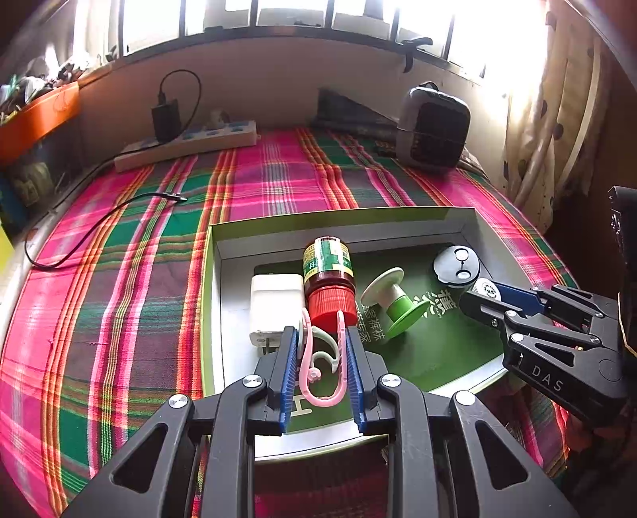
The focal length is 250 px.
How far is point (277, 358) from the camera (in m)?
0.094
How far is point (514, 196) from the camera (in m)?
0.420
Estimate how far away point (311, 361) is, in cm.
12.1
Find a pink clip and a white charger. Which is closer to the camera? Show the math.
Pink clip: at (306, 375), depth ≈ 11.0 cm
White charger: at (277, 295), depth ≈ 14.0 cm
Comparison: 11.0 < 14.0
Answer: pink clip
